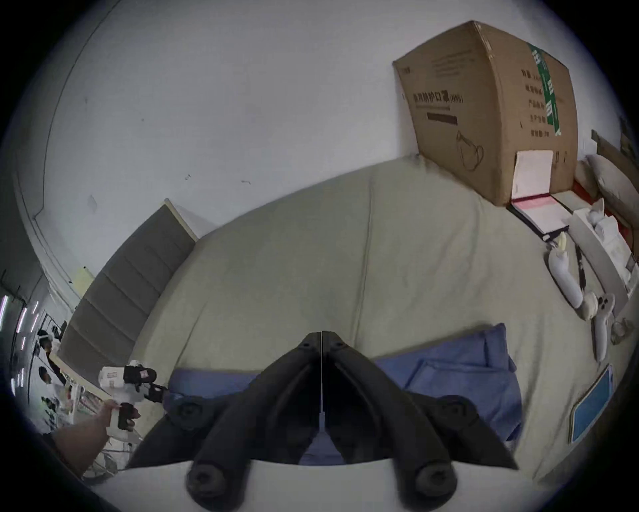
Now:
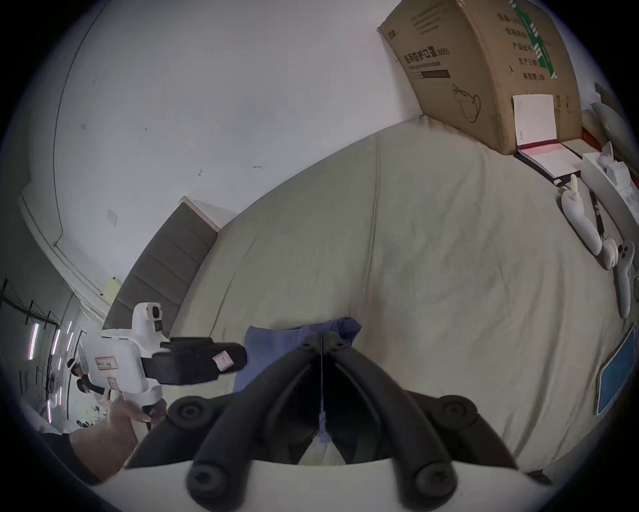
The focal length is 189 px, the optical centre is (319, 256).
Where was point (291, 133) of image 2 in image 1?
[285, 153]
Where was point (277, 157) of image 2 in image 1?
[268, 175]
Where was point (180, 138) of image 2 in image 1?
[174, 137]
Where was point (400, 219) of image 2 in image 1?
[392, 265]
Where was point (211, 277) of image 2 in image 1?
[184, 291]
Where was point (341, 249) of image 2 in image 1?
[329, 289]
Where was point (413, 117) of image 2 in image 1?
[409, 155]
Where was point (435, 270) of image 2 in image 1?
[425, 323]
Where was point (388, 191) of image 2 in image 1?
[380, 232]
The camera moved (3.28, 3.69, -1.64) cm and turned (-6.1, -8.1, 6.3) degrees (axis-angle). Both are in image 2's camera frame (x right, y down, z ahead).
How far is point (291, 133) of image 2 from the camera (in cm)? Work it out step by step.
Match in image 1: (285, 153)
Lens distortion: too large to triangulate
Depth ≈ 82.3 cm
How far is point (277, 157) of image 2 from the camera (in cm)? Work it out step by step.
Match in image 1: (268, 175)
Lens distortion: too large to triangulate
Depth ≈ 92.3 cm
